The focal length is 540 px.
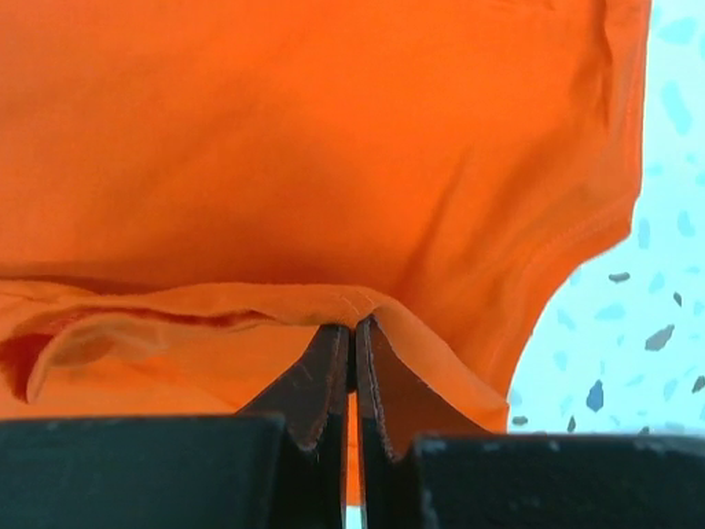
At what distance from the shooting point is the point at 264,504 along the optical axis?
35 mm

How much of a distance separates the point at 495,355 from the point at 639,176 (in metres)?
0.125

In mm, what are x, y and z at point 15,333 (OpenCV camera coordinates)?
(-158, 32, 252)

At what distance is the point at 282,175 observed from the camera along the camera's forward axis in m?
0.267

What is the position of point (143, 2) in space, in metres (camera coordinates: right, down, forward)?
(-0.092, -0.116, 0.237)

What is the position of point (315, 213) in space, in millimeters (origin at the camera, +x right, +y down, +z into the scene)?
(-19, -26, 274)

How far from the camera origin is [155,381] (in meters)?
0.270

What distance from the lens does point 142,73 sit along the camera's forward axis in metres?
0.244

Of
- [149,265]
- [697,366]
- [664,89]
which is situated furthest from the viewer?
[697,366]

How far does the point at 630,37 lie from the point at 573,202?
8.5 cm

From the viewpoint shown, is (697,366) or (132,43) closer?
(132,43)

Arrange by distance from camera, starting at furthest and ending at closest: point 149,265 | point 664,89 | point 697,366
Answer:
point 697,366
point 664,89
point 149,265

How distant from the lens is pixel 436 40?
0.857ft

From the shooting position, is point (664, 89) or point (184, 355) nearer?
point (184, 355)

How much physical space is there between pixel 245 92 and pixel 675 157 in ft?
0.783

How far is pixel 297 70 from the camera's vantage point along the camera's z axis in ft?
0.836

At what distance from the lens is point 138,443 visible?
0.033 meters

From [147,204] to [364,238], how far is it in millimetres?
108

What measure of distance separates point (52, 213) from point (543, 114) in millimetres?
247

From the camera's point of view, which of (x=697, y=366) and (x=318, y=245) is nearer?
(x=318, y=245)

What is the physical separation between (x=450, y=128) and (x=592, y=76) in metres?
0.080

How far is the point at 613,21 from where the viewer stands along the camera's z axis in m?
0.264

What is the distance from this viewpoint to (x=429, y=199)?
0.282 m
